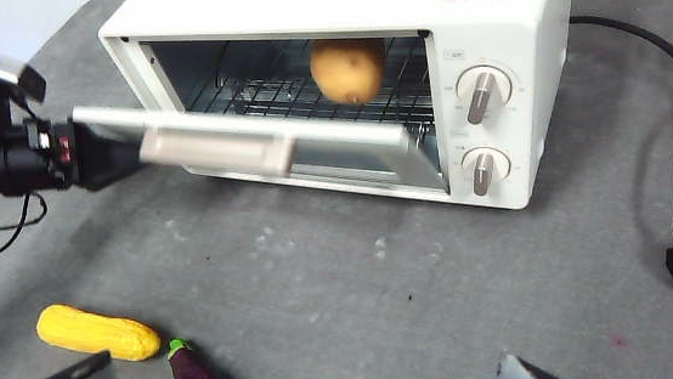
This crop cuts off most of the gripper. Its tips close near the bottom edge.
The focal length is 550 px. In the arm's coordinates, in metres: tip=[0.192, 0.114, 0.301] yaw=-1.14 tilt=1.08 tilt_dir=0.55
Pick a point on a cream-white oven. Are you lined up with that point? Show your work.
Cream-white oven: at (518, 43)
Spot straight below the gripper: below the picture
Offset right in the picture ≈ 0.115 m
Offset up in the picture ≈ 0.258 m
Picture right, in the arm's axes = (cos(yaw), sin(yaw)) = (cos(-1.14), sin(-1.14)) = (0.418, -0.909)
Picture up, in the arm's axes = (-sin(yaw), cos(yaw)) = (0.909, 0.418)
Move = offset right × picture right + offset up × picture up = 0.115 × (0.418, -0.909) + 0.258 × (0.909, 0.418) = (0.283, 0.003) m
Goal = tip + move = (0.192, 0.114) + (0.283, 0.003) = (0.475, 0.117) m
Distance to move = √(0.283² + 0.003²) = 0.283 m
Lined up (within 0.02 m)? 0.283 ≥ 0.02, so no
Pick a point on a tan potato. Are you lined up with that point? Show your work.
Tan potato: at (348, 69)
Spot straight below the gripper: below the picture
Offset right in the picture ≈ 0.006 m
Offset up in the picture ≈ 0.314 m
Picture right, in the arm's axes = (cos(yaw), sin(yaw)) = (cos(-1.14), sin(-1.14)) = (0.418, -0.909)
Picture up, in the arm's axes = (-sin(yaw), cos(yaw)) = (0.909, 0.418)
Move = offset right × picture right + offset up × picture up = 0.006 × (0.418, -0.909) + 0.314 × (0.909, 0.418) = (0.288, 0.126) m
Goal = tip + move = (0.192, 0.114) + (0.288, 0.126) = (0.480, 0.240) m
Distance to move = √(0.288² + 0.126²) = 0.314 m
Lined up (within 0.02 m)? 0.314 ≥ 0.02, so no
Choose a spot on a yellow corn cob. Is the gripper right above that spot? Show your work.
Yellow corn cob: at (99, 332)
Spot straight below the gripper: below the picture
Offset right in the picture ≈ -0.252 m
Offset up in the picture ≈ 0.204 m
Picture right, in the arm's axes = (cos(yaw), sin(yaw)) = (cos(-1.14), sin(-1.14)) = (0.418, -0.909)
Picture up, in the arm's axes = (-sin(yaw), cos(yaw)) = (0.909, 0.418)
Move = offset right × picture right + offset up × picture up = -0.252 × (0.418, -0.909) + 0.204 × (0.909, 0.418) = (0.080, 0.314) m
Goal = tip + move = (0.192, 0.114) + (0.080, 0.314) = (0.272, 0.428) m
Distance to move = √(0.080² + 0.314²) = 0.324 m
Lined up (within 0.02 m)? 0.324 ≥ 0.02, so no
